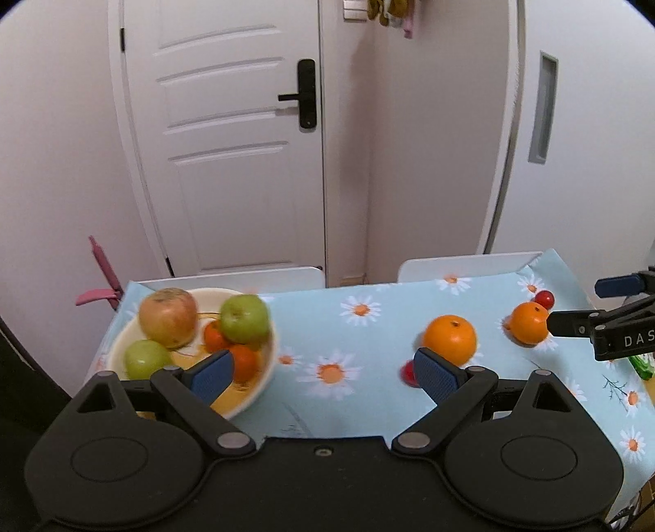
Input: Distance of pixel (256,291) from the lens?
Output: approximately 40.9 centimeters
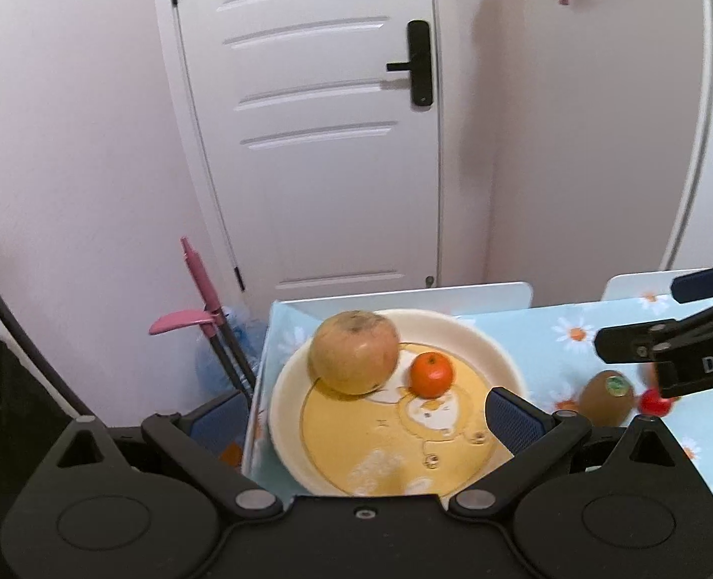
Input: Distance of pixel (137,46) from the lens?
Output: approximately 73.5 centimeters
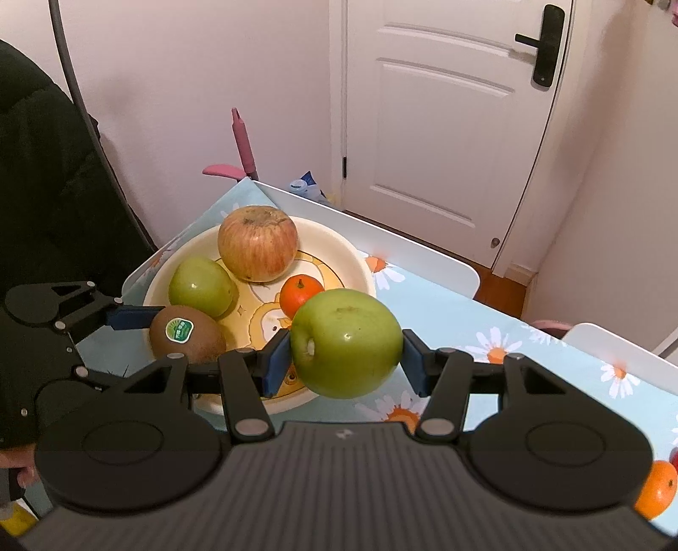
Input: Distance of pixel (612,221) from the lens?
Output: approximately 53.4 centimeters
